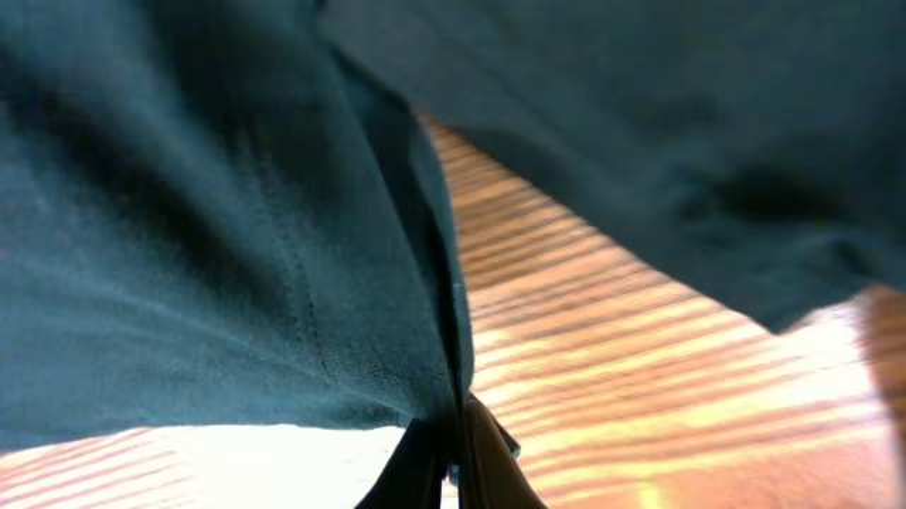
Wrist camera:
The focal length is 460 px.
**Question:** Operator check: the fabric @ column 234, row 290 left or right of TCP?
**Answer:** Left.

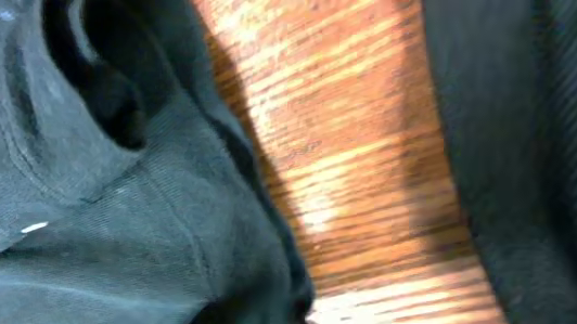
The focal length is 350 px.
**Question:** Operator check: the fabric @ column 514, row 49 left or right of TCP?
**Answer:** Right.

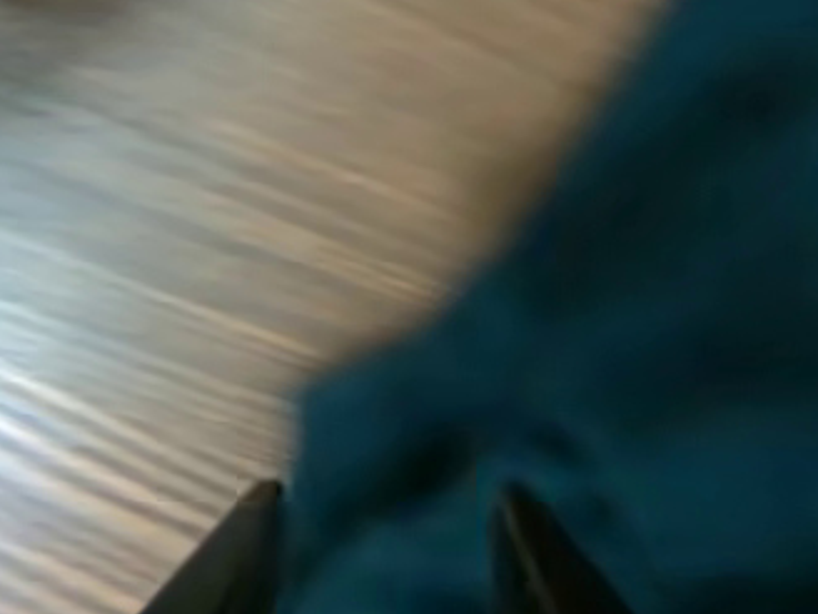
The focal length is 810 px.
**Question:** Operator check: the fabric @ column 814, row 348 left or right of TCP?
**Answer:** Right.

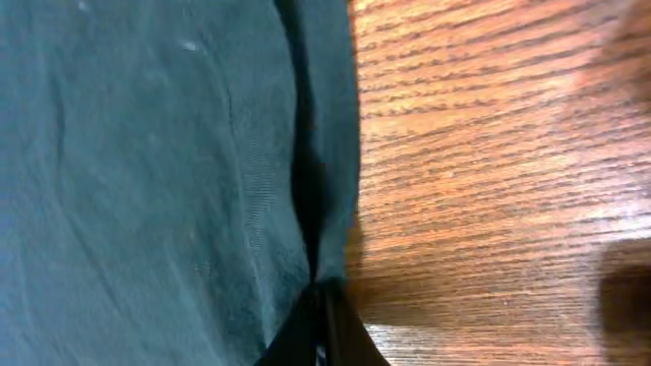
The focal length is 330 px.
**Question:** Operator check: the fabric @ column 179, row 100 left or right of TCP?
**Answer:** Left.

